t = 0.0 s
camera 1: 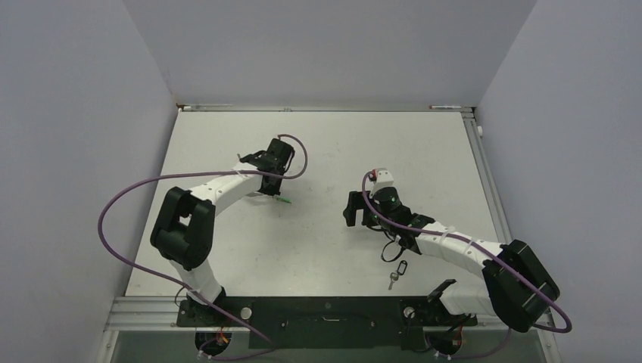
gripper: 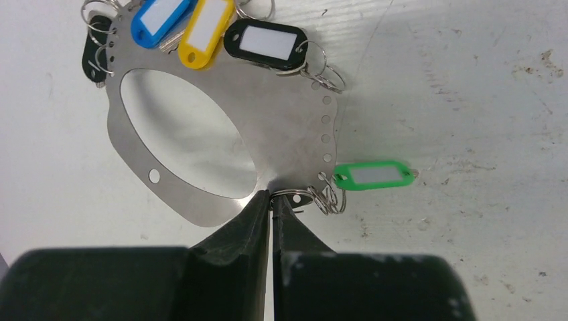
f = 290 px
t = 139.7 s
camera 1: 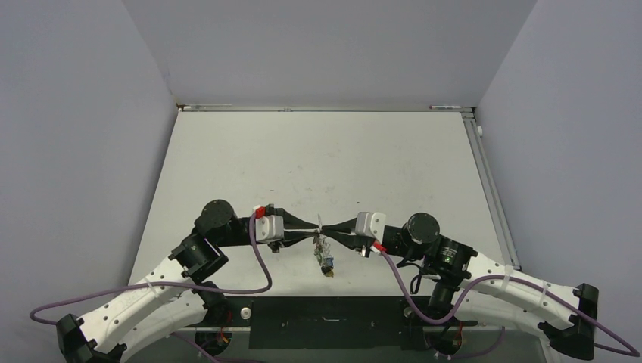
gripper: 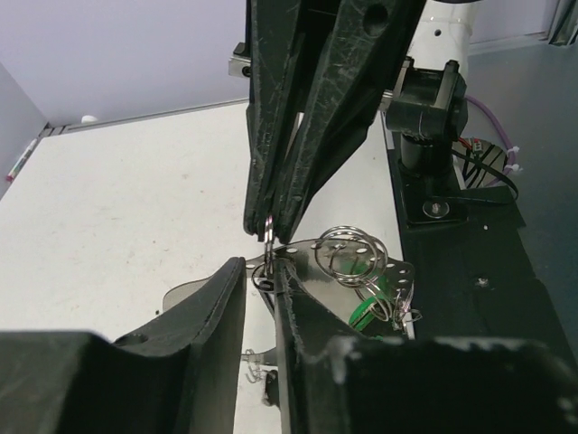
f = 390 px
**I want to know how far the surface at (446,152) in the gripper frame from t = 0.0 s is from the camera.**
0.169 m

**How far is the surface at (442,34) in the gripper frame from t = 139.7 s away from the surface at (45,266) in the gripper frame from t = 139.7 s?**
0.611 m

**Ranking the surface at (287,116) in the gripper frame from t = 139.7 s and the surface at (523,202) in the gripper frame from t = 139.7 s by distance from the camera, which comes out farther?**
the surface at (523,202) in the gripper frame from t = 139.7 s

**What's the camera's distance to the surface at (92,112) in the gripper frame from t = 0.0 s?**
0.230 m

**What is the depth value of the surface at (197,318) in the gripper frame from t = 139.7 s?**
0.086 m

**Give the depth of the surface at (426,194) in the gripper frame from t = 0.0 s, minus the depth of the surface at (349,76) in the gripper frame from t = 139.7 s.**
0.049 m

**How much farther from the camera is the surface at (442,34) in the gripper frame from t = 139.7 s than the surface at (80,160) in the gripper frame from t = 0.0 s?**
0.151 m

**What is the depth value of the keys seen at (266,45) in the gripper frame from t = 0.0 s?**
0.148 m

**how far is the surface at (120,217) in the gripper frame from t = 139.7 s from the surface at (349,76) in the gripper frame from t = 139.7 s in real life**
0.557 m

